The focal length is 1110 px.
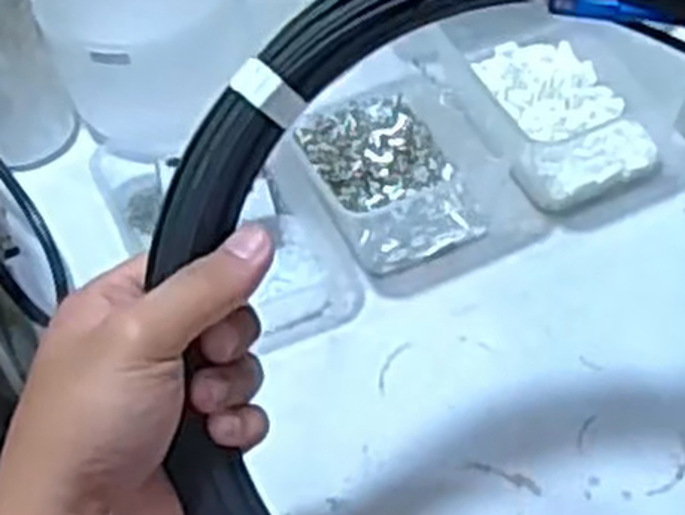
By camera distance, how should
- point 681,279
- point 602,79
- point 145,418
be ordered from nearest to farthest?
point 145,418 → point 681,279 → point 602,79

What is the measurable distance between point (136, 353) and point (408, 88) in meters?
0.431

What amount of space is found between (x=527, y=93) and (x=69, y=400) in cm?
45.4

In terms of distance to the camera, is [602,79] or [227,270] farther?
[602,79]

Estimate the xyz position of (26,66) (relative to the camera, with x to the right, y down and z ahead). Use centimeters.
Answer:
(-19.3, -11.6, 72.4)

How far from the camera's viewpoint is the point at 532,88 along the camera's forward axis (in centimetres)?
74.3

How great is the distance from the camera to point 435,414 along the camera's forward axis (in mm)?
600

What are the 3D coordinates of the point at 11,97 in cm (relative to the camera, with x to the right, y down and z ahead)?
(-20.4, -9.7, 72.7)

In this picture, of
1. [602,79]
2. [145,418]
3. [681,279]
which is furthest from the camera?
[602,79]

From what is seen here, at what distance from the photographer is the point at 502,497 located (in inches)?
21.91

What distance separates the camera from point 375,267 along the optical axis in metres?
0.671

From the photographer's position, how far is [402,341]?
639 millimetres

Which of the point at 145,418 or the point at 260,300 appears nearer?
the point at 145,418

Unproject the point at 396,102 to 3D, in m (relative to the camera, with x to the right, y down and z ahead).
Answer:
(0.037, -0.103, 0.757)

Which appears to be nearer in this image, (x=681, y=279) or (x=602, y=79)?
(x=681, y=279)

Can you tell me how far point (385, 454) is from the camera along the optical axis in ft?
1.921

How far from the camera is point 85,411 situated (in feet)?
1.192

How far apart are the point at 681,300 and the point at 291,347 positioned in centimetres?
22.8

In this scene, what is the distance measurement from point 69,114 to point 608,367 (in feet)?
1.293

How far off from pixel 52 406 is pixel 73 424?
0.040ft

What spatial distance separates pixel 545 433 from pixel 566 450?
0.015 m

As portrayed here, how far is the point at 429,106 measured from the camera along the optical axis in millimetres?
756

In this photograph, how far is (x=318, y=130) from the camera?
2.434 ft
